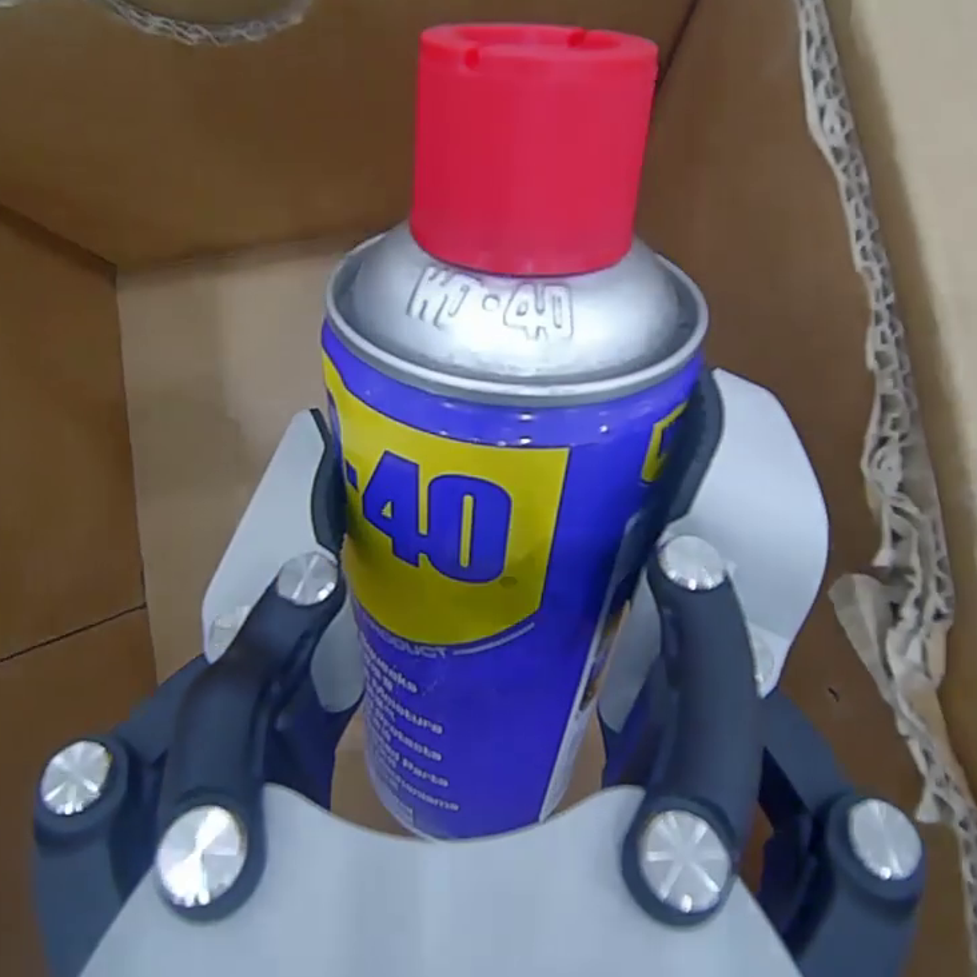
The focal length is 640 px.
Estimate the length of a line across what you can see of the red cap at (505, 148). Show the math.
Actual size: about 3.0 cm
Edges: (415, 144), (643, 156)
Size in pixels = sqrt((643 - 415)^2 + (156 - 144)^2) = 228 px
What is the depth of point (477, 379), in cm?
8.0
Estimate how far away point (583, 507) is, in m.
0.09
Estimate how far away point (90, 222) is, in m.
0.23
